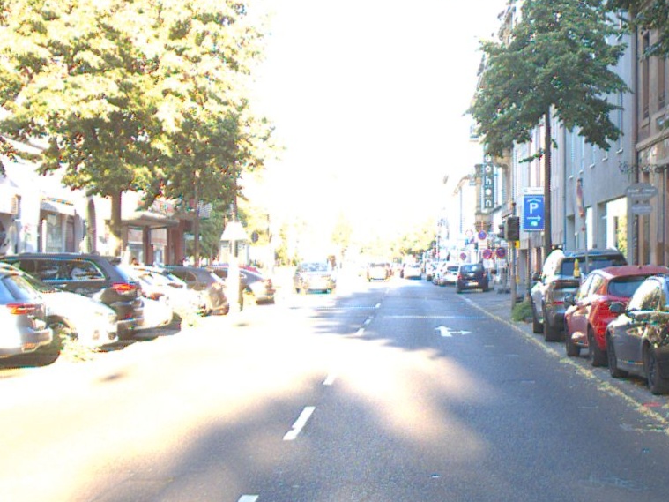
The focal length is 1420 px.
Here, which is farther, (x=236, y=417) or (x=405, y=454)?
(x=236, y=417)

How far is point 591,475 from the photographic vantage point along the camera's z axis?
10499 millimetres

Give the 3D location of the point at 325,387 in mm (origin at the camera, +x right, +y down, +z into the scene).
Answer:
(-104, 1632, 17855)

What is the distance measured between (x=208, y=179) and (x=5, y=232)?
28.2 feet

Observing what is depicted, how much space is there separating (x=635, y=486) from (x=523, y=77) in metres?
27.6

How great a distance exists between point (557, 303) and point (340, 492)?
1874 cm

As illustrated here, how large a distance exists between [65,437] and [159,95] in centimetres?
2018

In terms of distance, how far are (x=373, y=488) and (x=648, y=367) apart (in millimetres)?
8403

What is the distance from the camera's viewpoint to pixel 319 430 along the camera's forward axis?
1321 centimetres

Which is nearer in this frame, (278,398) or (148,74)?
(278,398)

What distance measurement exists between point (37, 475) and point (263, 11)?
74.8 feet

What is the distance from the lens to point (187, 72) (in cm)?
3329

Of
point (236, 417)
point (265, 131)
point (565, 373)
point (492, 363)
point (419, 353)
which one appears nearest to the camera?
point (236, 417)

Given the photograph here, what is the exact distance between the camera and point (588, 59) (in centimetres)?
3846

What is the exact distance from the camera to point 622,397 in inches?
668

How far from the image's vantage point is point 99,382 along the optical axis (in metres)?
19.9

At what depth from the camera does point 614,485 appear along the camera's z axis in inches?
394

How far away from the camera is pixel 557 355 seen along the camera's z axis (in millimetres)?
24361

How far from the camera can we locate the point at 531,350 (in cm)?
2595

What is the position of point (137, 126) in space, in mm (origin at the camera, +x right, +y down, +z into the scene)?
(-5185, -3142, 38335)

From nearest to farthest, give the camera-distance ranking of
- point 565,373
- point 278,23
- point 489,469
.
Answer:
point 489,469 < point 565,373 < point 278,23

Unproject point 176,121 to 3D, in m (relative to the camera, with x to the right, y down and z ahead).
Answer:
(-3.94, -3.09, 36.16)

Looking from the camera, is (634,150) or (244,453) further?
(634,150)
